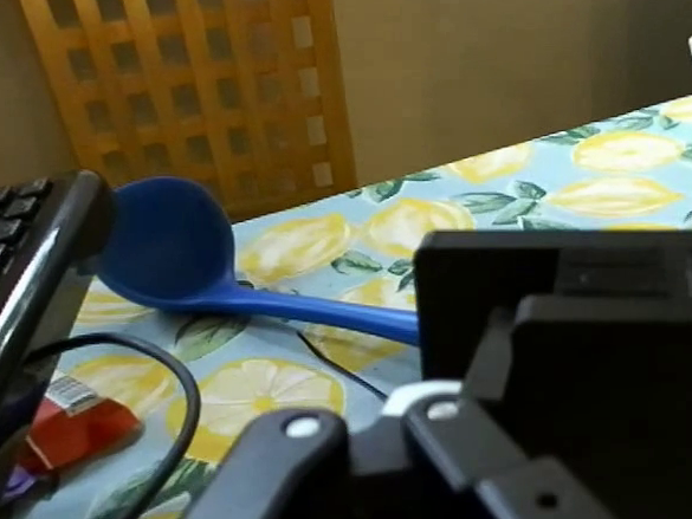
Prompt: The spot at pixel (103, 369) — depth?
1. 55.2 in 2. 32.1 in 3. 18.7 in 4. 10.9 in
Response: 3

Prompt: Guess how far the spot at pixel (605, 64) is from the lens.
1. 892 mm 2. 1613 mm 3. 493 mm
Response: 2

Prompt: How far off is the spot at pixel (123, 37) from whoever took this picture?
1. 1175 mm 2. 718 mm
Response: 1

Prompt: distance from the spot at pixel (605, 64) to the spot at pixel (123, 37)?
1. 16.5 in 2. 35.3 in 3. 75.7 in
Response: 2

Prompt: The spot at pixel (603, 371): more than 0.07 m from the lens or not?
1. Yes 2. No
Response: 1

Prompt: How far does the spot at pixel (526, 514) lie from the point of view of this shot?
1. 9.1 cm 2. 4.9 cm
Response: 1

